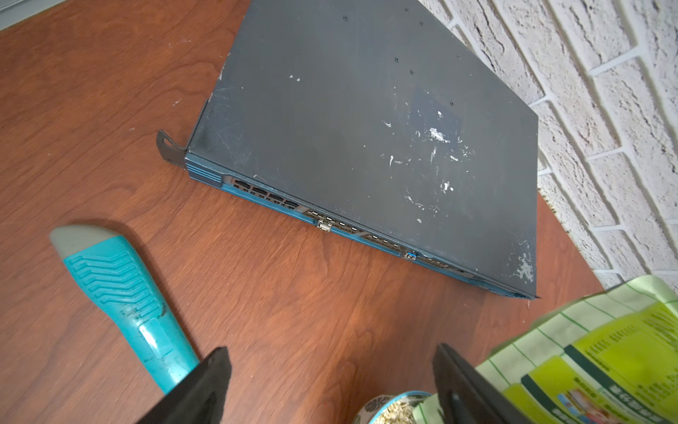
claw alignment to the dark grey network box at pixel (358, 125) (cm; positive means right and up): [+2.4, +5.9]
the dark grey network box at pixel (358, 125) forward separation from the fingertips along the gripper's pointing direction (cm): 18.0
